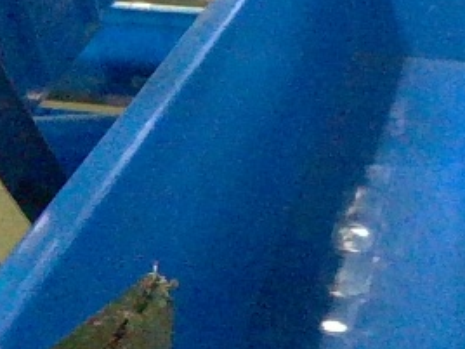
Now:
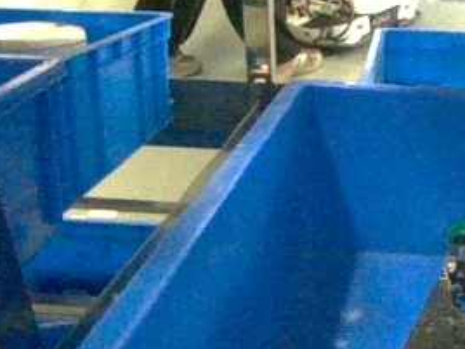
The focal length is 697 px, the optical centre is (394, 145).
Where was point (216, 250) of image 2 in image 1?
[224, 75]
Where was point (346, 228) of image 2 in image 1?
[393, 31]
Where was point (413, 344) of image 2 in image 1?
on the gripper
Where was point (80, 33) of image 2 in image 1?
out of view
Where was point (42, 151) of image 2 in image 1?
out of view
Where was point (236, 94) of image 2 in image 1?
out of view
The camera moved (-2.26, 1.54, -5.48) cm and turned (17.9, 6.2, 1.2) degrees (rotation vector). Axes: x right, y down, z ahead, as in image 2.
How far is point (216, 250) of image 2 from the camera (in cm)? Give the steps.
Match in image 1: (224, 75)
Lens distortion: small
Corrected for the turn = (224, 75) rotated by (-17.9, -6.2, -1.2) degrees = (138, 301)
Disparity in x = 138 - 216 = -78 px
Pixels from centre = 138 - 394 = -256 px
Depth = (focal length * move right - pixels from centre * move ahead) / disparity = (697 * (-2.26) - (-256) * (-5.48)) / (-78) = (-1575.22 - 1402.88) / (-78) = -2978.1 / (-78) = 38.2 cm
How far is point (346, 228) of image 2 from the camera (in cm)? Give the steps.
Match in image 1: (393, 31)
Lens distortion: small
Corrected for the turn = (393, 31) rotated by (-17.9, -6.2, -1.2) degrees = (317, 252)
Disparity in x = 317 - 346 = -29 px
Pixels from centre = 317 - 394 = -77 px
Depth = (focal length * move right - pixels from centre * move ahead) / disparity = (697 * (-2.26) - (-77) * (-5.48)) / (-29) = (-1575.22 - 421.96) / (-29) = -1997.18 / (-29) = 68.9 cm
